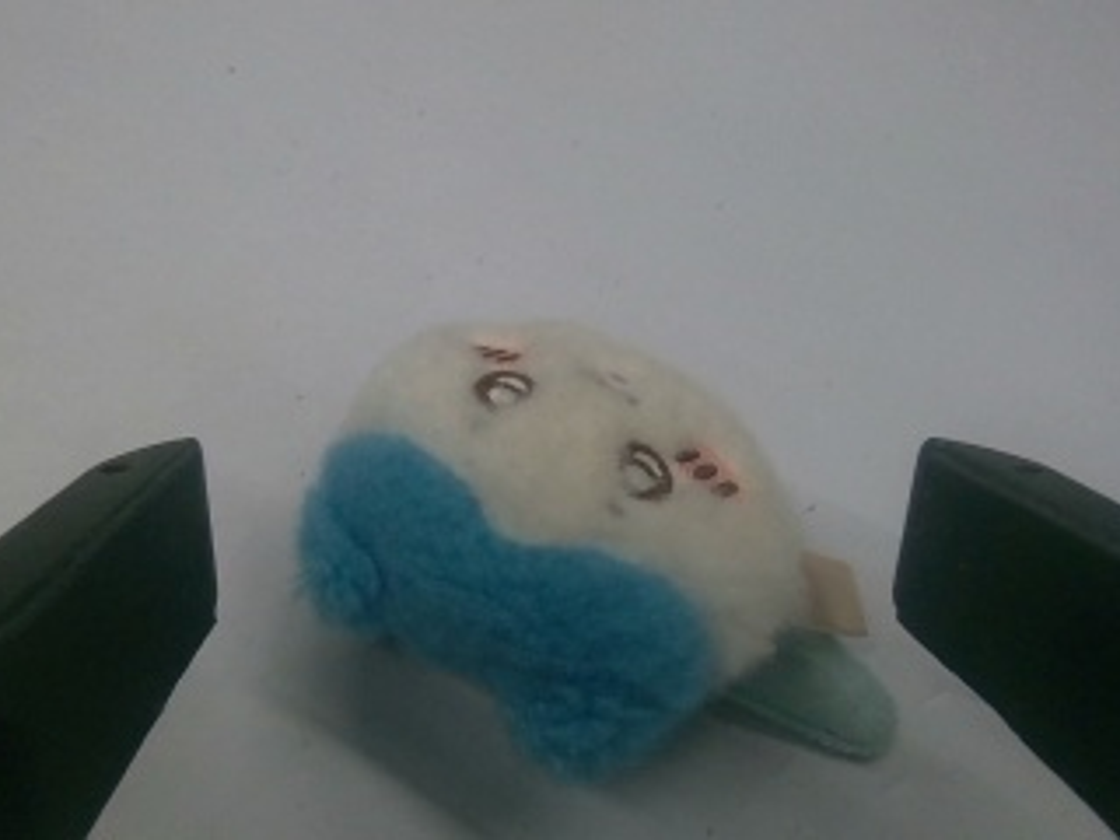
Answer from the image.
Query: Estimate how far from the lens the plush toy is. Measure in inches.
Result: Close to 3.4 inches.
Query: Verify: width of the plush toy > 1 inch?
Result: Yes
Query: Longest visible extent of the plush toy? Measure in inches.
Result: Best guess, 3.5 inches.
